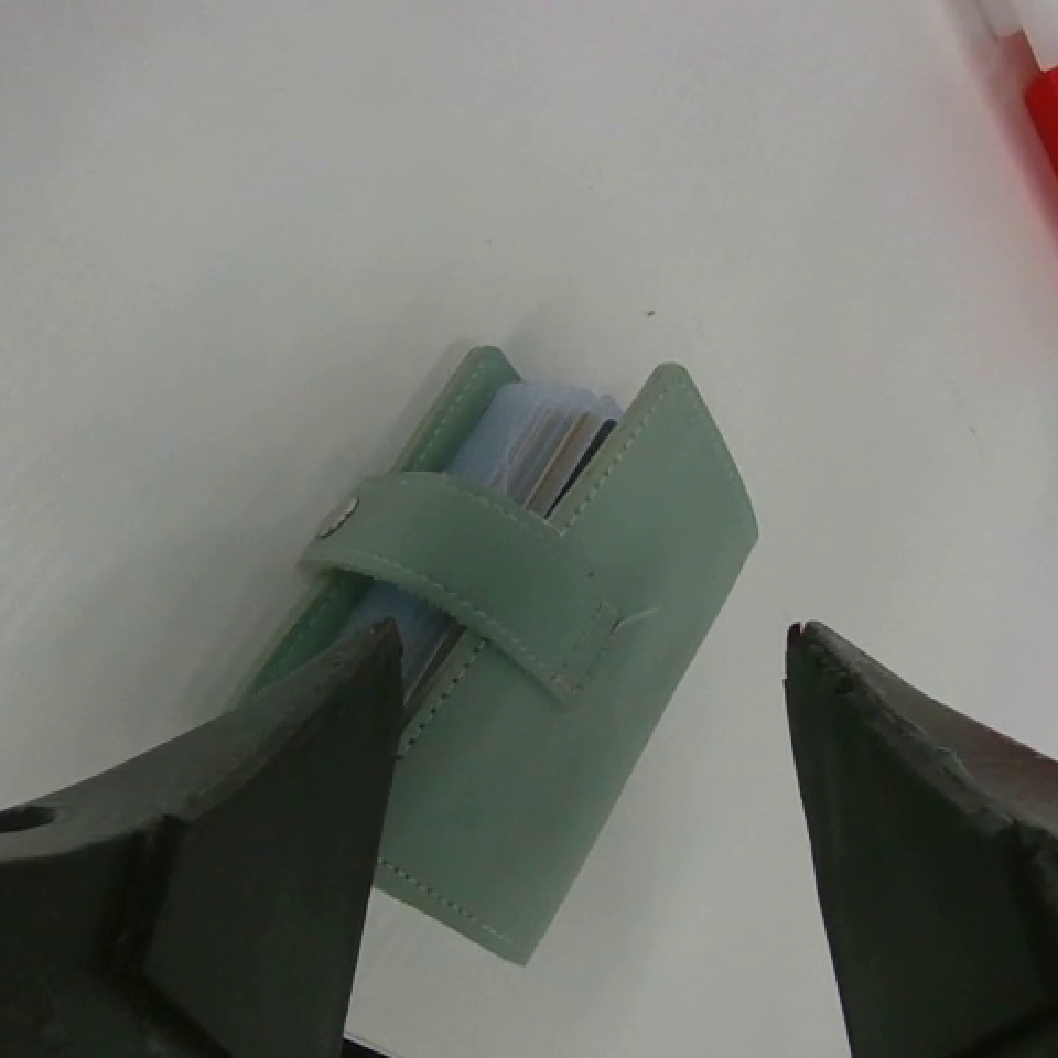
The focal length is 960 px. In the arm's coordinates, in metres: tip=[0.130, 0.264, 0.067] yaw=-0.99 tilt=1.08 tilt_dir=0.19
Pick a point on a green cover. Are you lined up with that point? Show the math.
Green cover: at (583, 594)
Where the gripper would land if lowered vertically: (535, 635)
Error right in the image ≈ 0.010 m
Error up in the image ≈ 0.008 m
Image right, in the arm's axes = (cos(yaw), sin(yaw)) = (cos(-0.99), sin(-0.99)) = (0.549, -0.836)
Image up, in the arm's axes = (-sin(yaw), cos(yaw)) = (0.836, 0.549)
Move = error right × image right + error up × image up = 0.010 × (0.549, -0.836) + 0.008 × (0.836, 0.549) = (0.012, -0.004) m
New position = tip + move = (0.130, 0.264) + (0.012, -0.004) = (0.142, 0.260) m
Distance to move = √(0.012² + (-0.004)²) = 0.013 m
Lined up (within 0.02 m)? 0.013 < 0.02, so yes
